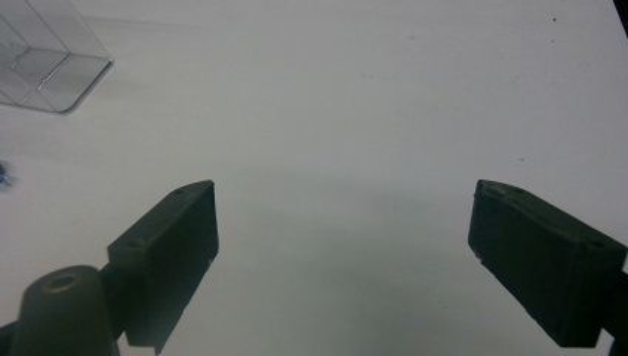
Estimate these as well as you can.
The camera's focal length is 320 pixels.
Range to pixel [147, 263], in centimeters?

Around 6.3 centimeters

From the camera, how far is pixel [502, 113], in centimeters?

Around 18.7 centimeters

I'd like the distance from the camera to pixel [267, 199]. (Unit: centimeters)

Around 17.1 centimeters

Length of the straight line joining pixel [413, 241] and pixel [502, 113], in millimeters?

Around 99 millimeters

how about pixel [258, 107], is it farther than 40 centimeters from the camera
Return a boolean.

False

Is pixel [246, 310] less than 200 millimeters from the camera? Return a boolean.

True

